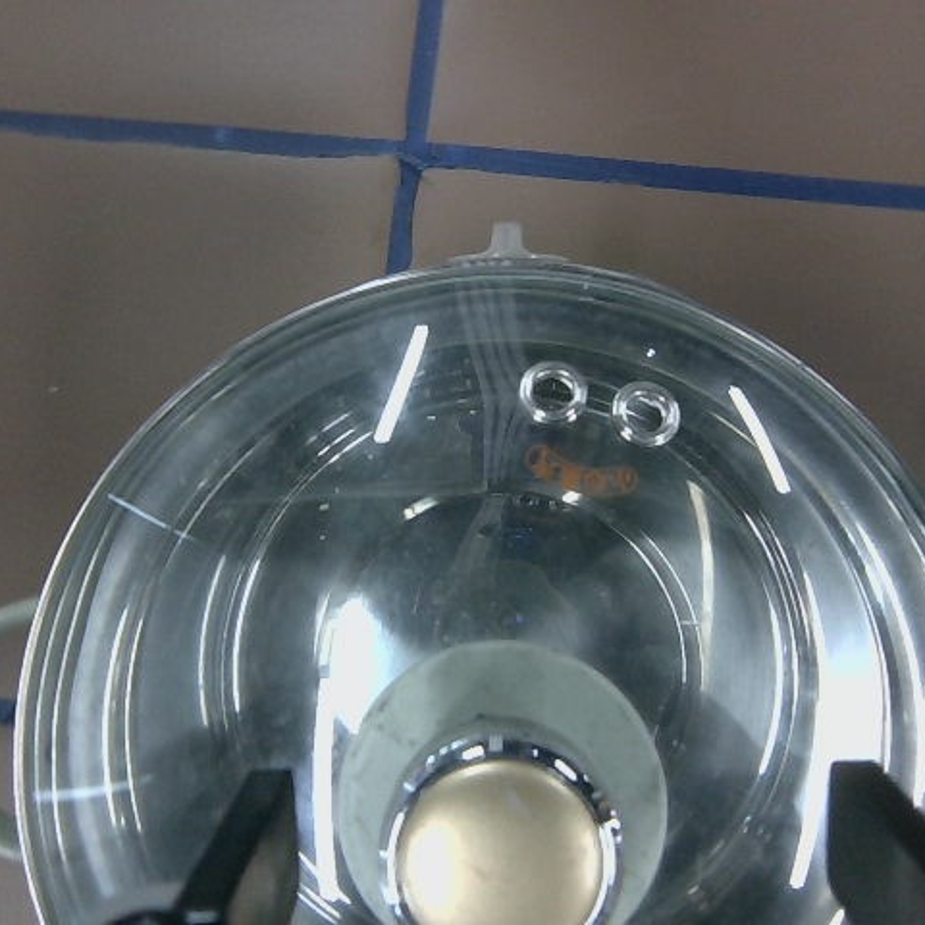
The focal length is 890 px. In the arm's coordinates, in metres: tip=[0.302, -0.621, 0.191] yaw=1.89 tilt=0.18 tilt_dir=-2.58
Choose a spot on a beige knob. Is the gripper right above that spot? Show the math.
Beige knob: at (500, 843)
Spot straight below the gripper: (557, 791)
Error right in the picture ≈ -0.010 m
Error up in the picture ≈ -0.008 m
Picture right, in the arm's axes = (cos(yaw), sin(yaw)) = (cos(1.89), sin(1.89)) = (-0.314, 0.949)
Picture up, in the arm's axes = (-sin(yaw), cos(yaw)) = (-0.949, -0.314)
Move = error right * picture right + error up * picture up = -0.010 * (-0.314, 0.949) + (-0.008) * (-0.949, -0.314) = (0.011, -0.007) m
Goal = tip + move = (0.302, -0.621) + (0.011, -0.007) = (0.313, -0.628) m
Length of the move = sqrt(0.011^2 + (-0.007)^2) = 0.013 m
Lined up (within 0.02 m)? 0.013 < 0.02, so yes
